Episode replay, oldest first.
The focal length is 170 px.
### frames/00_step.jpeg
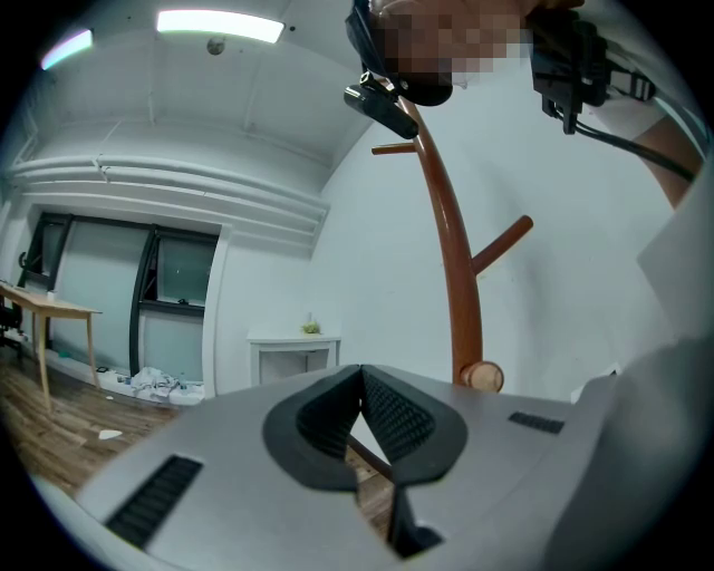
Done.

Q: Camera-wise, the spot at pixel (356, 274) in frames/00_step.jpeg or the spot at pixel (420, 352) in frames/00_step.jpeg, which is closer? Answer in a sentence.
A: From the camera's viewpoint, the closer of the spot at pixel (356, 274) in frames/00_step.jpeg and the spot at pixel (420, 352) in frames/00_step.jpeg is the spot at pixel (420, 352) in frames/00_step.jpeg.
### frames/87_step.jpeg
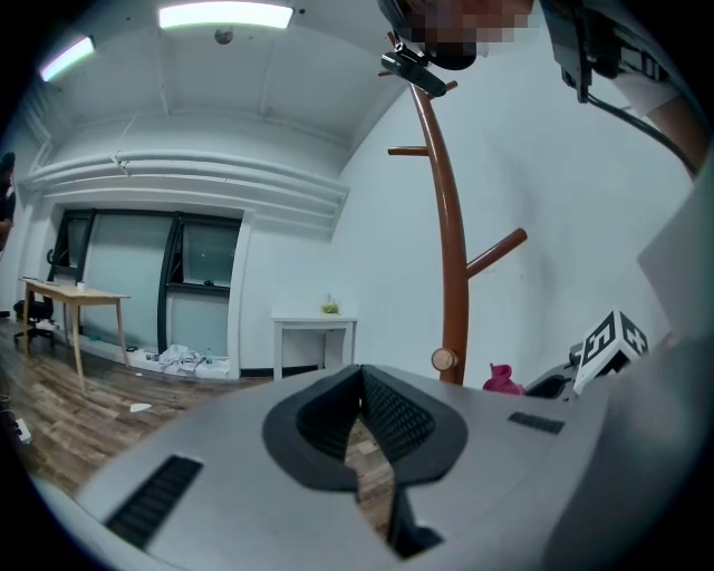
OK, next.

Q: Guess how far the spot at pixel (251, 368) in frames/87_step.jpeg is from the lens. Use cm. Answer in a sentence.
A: The spot at pixel (251, 368) in frames/87_step.jpeg appears at a camera distance of 167.3cm.
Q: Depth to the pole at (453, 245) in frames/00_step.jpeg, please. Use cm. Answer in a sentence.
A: In camera coordinates, the pole at (453, 245) in frames/00_step.jpeg has a depth of 11.5cm.
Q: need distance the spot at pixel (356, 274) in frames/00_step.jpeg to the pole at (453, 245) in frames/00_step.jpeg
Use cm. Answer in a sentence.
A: The actual distance between the spot at pixel (356, 274) in frames/00_step.jpeg and the pole at (453, 245) in frames/00_step.jpeg is close to 99.9cm.
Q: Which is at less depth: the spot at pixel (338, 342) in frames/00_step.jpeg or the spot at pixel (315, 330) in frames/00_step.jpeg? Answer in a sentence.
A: For the spot at pixel (338, 342) in frames/00_step.jpeg versus the spot at pixel (315, 330) in frames/00_step.jpeg, closer to the camera is the spot at pixel (338, 342) in frames/00_step.jpeg.
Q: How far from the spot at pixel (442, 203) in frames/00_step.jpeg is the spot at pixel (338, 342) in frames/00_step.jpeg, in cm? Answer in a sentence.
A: The spot at pixel (338, 342) in frames/00_step.jpeg and the spot at pixel (442, 203) in frames/00_step.jpeg sit about 121.4cm from each other.
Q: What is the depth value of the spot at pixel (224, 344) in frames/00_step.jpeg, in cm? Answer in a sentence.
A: The depth of the spot at pixel (224, 344) in frames/00_step.jpeg is 147.6cm.
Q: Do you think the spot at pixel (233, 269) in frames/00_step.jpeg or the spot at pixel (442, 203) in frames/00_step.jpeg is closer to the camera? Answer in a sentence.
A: Weighing the spot at pixel (233, 269) in frames/00_step.jpeg against the spot at pixel (442, 203) in frames/00_step.jpeg for camera distance, the nearer is the spot at pixel (442, 203) in frames/00_step.jpeg.
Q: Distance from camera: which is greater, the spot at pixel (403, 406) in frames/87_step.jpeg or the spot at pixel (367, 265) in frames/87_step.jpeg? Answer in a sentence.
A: Comparing how far the spot at pixel (403, 406) in frames/87_step.jpeg and the spot at pixel (367, 265) in frames/87_step.jpeg are from the camera, the farther is the spot at pixel (367, 265) in frames/87_step.jpeg.
